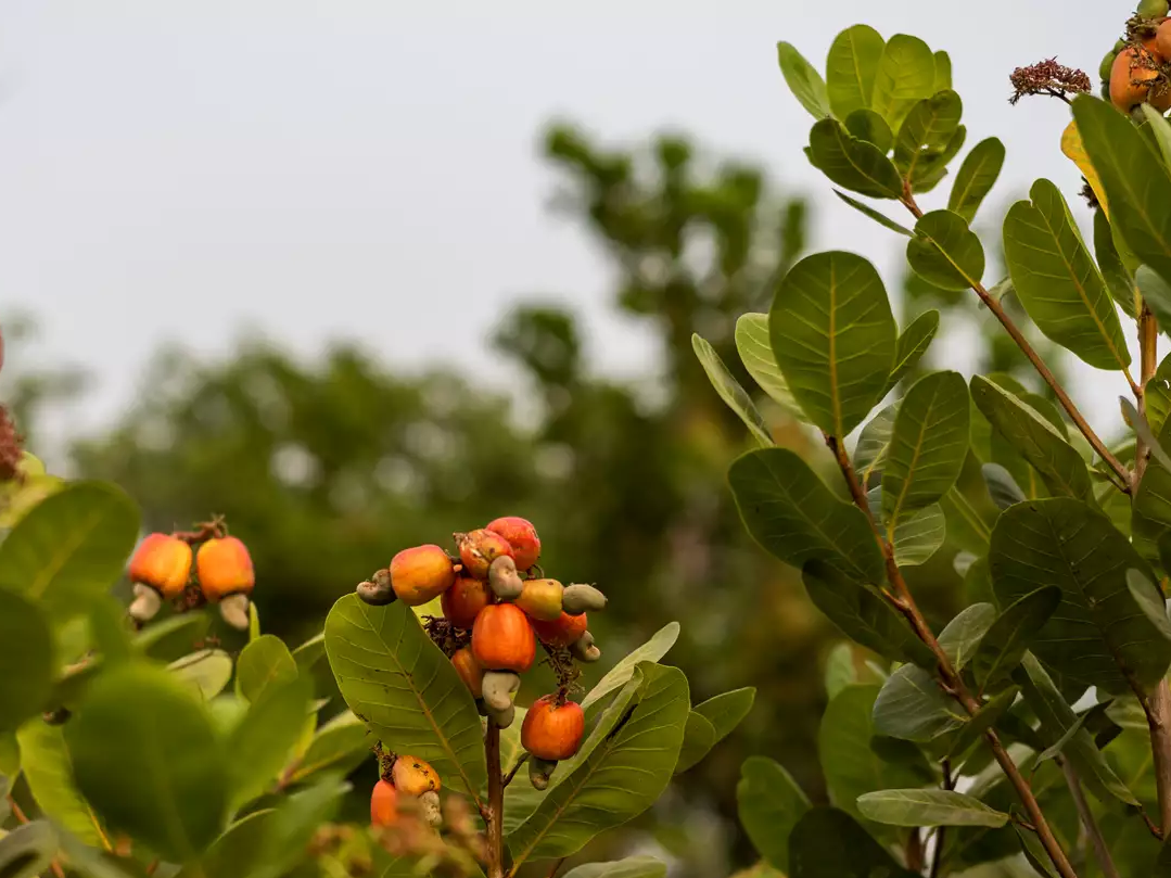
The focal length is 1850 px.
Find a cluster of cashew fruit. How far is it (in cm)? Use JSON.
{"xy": [503, 626], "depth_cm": 105.8}
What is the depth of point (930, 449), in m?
1.097
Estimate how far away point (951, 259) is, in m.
1.190
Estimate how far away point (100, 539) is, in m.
0.843
